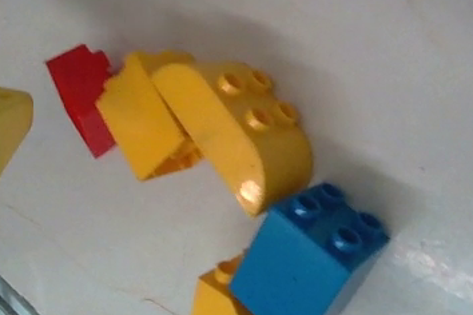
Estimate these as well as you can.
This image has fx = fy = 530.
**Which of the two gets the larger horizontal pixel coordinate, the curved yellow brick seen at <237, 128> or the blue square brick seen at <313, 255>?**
the blue square brick

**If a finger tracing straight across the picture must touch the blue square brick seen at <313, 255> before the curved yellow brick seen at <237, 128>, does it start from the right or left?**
right

